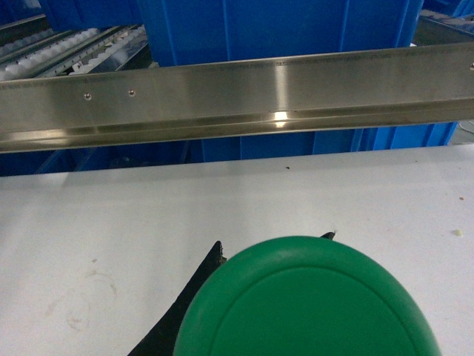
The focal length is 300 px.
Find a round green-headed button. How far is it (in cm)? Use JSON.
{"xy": [304, 304], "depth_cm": 7.2}
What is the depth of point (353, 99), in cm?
37.2
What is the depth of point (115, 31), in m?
0.81
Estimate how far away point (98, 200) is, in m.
0.46
